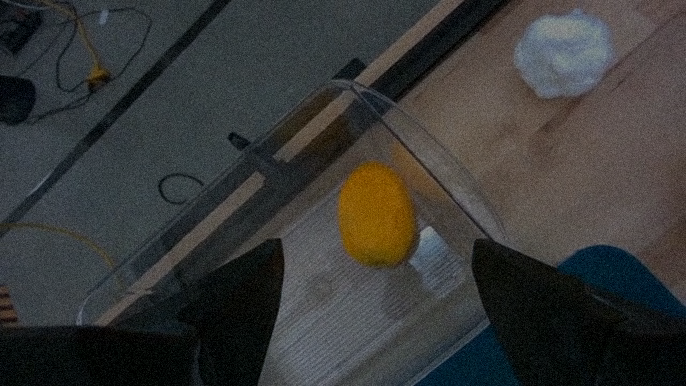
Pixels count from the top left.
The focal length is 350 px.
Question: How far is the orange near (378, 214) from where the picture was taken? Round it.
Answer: 0.23 metres

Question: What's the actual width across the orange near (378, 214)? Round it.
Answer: 0.05 metres

